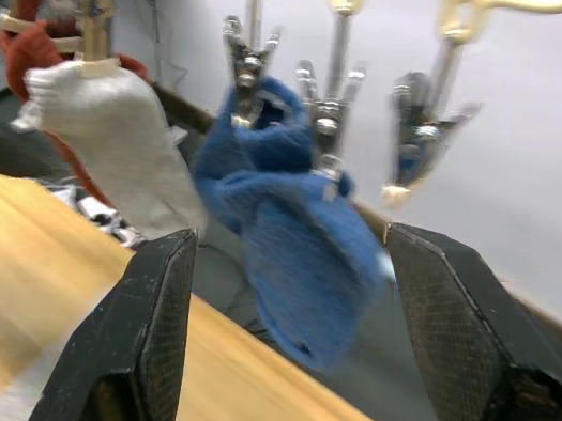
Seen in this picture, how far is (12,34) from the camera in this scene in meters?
0.25

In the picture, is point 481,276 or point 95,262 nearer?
point 481,276

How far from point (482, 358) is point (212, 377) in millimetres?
296

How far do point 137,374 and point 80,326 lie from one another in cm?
1.4

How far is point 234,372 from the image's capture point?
33.3cm

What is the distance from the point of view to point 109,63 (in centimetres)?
24.2

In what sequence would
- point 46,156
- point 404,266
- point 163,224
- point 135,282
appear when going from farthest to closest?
1. point 163,224
2. point 46,156
3. point 404,266
4. point 135,282

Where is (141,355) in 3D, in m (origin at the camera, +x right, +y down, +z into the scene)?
(-0.021, 0.021, 0.062)

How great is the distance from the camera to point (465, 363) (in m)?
0.07

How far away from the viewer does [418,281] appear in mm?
91

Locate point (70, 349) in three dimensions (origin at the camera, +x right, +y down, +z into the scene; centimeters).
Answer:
(-3.2, 2.1, 6.3)

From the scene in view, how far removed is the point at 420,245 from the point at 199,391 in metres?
0.28

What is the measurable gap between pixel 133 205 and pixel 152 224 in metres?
0.02

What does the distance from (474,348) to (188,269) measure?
57mm

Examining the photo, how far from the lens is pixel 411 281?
0.10 meters

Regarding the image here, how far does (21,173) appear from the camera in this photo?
21.1 centimetres

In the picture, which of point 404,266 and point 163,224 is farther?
point 163,224

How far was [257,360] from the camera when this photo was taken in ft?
1.12

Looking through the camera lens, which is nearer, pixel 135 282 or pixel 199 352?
pixel 135 282

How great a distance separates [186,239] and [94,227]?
0.36m

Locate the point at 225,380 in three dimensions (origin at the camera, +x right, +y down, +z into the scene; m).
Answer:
(-0.043, 0.132, 0.329)

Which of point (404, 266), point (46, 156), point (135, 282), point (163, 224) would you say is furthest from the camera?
point (163, 224)

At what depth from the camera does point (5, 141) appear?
202mm
